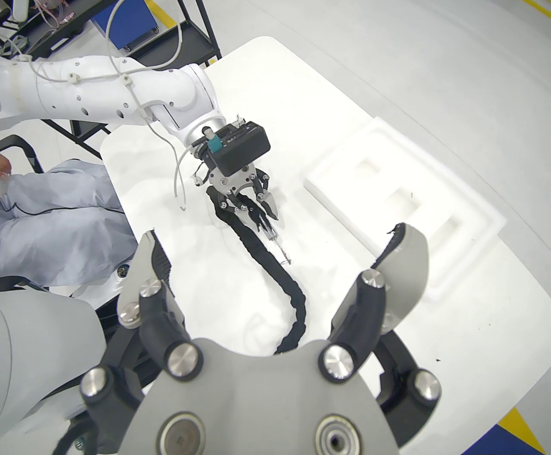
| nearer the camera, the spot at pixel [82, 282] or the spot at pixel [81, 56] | spot at pixel [82, 282] |
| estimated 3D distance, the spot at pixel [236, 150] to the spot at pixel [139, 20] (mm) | 2269 |
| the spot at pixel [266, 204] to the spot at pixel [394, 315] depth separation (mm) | 257 |
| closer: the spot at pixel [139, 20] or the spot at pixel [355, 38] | spot at pixel [355, 38] |
